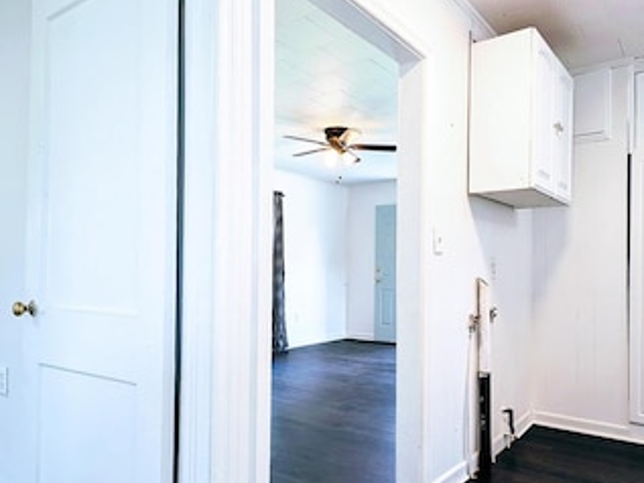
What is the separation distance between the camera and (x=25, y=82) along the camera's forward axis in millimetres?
2256

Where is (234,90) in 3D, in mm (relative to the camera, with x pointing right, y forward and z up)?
(-227, 1472, 401)

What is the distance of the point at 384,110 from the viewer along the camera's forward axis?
439 centimetres

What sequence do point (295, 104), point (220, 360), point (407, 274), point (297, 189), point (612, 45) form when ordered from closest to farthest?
point (220, 360) < point (407, 274) < point (612, 45) < point (295, 104) < point (297, 189)

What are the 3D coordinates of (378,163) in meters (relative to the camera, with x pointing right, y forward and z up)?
(0.68, 6.23, 0.89)

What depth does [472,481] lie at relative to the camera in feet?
8.44

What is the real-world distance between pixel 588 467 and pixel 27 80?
320cm

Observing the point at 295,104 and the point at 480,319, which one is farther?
the point at 295,104

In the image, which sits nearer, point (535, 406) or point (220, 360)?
point (220, 360)

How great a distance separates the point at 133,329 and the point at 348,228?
644 centimetres

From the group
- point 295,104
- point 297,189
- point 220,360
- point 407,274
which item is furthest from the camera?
point 297,189

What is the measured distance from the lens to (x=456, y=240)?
258cm

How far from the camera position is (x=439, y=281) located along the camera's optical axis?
7.96 ft

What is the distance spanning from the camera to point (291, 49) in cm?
326

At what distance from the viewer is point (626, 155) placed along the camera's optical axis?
10.7 feet

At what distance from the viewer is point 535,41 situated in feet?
8.44

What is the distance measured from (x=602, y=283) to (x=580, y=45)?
4.77 ft

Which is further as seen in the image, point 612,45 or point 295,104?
point 295,104

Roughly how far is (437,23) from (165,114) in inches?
59.3

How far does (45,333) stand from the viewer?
1838mm

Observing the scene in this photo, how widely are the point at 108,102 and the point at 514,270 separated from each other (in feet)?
8.25

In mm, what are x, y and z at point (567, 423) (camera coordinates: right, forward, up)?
(1615, 3371, -1192)

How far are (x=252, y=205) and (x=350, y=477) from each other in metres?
1.74
